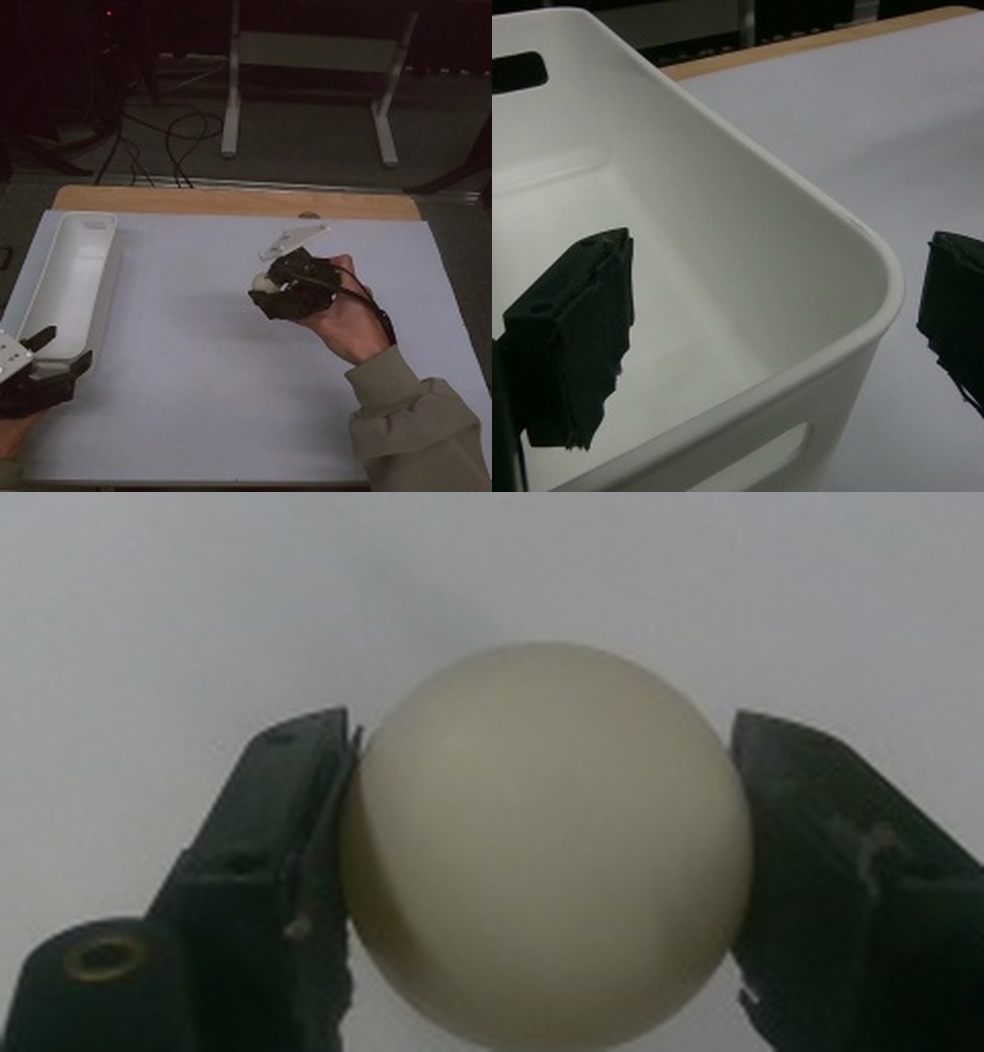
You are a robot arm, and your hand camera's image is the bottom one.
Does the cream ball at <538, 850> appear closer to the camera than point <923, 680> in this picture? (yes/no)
Yes.
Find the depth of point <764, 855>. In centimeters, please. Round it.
~9 cm.
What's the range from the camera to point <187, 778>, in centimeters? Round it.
~27 cm.
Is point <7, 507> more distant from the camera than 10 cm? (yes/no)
Yes.
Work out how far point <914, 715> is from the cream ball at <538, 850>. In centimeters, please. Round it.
~26 cm.
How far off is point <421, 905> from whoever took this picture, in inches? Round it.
~3 in.
